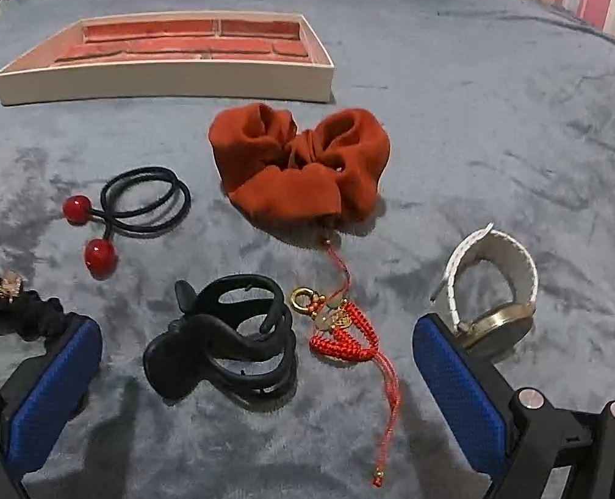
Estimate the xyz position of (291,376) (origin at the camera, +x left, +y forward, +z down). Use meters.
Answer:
(0.005, 0.145, 0.051)

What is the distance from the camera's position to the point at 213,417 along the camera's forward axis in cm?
12.8

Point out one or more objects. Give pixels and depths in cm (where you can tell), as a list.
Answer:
- orange scrunchie [303,166]
- black scrunchie [4,337]: 12.3 cm
- red knotted charm [343,334]: 16.1 cm
- white-strap watch [495,288]: 19.9 cm

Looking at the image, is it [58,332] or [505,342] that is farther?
[505,342]

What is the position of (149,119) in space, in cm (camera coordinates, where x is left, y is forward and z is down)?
(12.1, 26.0, -10.0)

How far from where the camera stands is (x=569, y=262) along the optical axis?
0.720 ft

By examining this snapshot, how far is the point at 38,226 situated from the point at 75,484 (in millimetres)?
139

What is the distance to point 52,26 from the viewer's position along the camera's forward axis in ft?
1.612

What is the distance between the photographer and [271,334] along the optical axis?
0.120 m

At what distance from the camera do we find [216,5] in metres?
0.611

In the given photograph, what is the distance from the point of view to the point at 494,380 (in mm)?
81

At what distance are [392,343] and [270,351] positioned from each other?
0.226ft

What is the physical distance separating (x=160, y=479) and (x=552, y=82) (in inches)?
22.80

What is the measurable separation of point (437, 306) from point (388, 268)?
0.033 metres

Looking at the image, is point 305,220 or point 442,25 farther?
point 442,25

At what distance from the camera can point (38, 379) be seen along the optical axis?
6.8 centimetres

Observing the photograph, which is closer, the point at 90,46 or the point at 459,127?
the point at 459,127

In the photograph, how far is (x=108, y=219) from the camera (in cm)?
17.3
